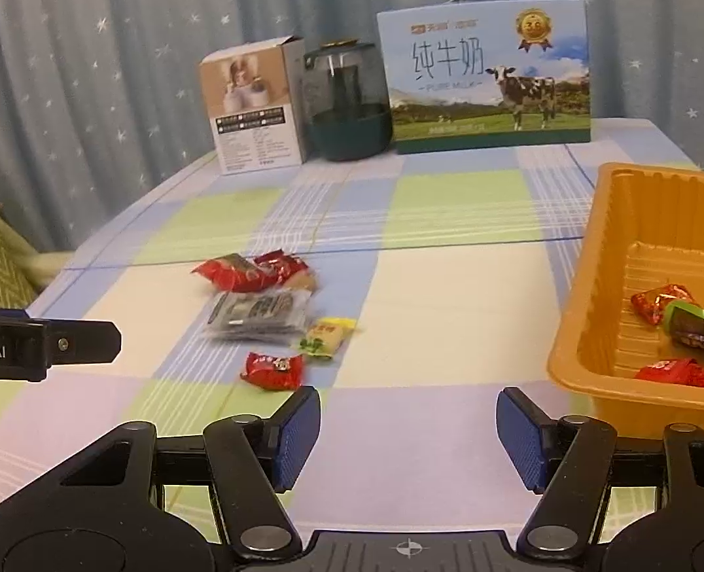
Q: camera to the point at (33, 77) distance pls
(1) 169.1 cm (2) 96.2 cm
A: (2)
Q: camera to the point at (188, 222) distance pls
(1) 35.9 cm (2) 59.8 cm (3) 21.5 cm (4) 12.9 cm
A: (2)
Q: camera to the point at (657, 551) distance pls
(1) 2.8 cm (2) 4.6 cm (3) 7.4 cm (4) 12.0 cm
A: (2)
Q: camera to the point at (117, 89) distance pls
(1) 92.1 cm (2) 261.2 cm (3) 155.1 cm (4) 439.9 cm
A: (1)
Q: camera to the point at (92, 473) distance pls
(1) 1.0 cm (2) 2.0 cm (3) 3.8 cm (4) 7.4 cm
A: (4)
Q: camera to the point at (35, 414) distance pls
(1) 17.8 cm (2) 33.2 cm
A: (2)
